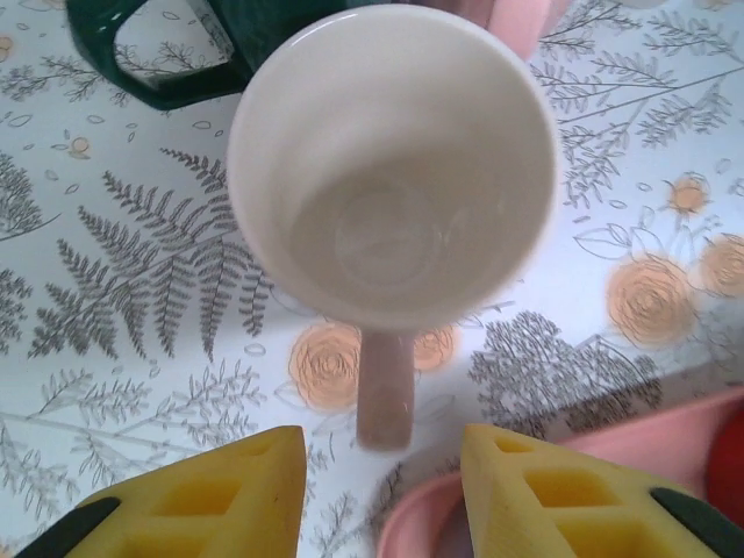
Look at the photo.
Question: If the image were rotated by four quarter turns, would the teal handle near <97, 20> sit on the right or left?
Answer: left

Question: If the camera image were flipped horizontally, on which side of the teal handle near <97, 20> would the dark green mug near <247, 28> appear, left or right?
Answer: left

